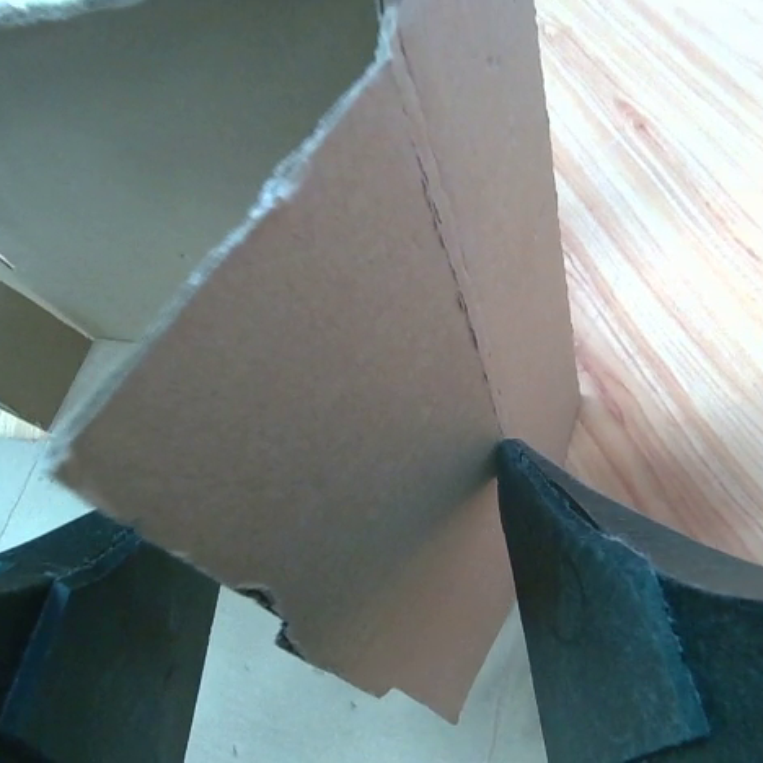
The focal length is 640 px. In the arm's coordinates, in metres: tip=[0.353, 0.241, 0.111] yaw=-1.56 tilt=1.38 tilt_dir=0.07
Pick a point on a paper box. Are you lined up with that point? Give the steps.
Paper box: at (302, 419)
Spot straight below the gripper: (439, 546)
Gap right in the image ≈ 0.015 m, ignoring height (the point only appears left of the landing spot because of the viewpoint)
Gap up in the image ≈ -0.018 m, ignoring height (the point only appears above the landing spot because of the viewpoint)
Image right, in the arm's axes = (cos(yaw), sin(yaw)) = (cos(-1.56), sin(-1.56)) = (0.011, -1.000)
Image up, in the arm's axes = (-sin(yaw), cos(yaw)) = (1.000, 0.011)
Move = gap right · image right + gap up · image up = 0.015 · (0.011, -1.000) + (-0.018) · (1.000, 0.011) = (-0.018, -0.015) m
Target = tip + move = (0.353, 0.241) + (-0.018, -0.015) = (0.335, 0.226) m
Distance to move = √((-0.018)² + (-0.015)²) = 0.023 m
Lined up (within 0.02 m)? 0.023 ≥ 0.02, so no
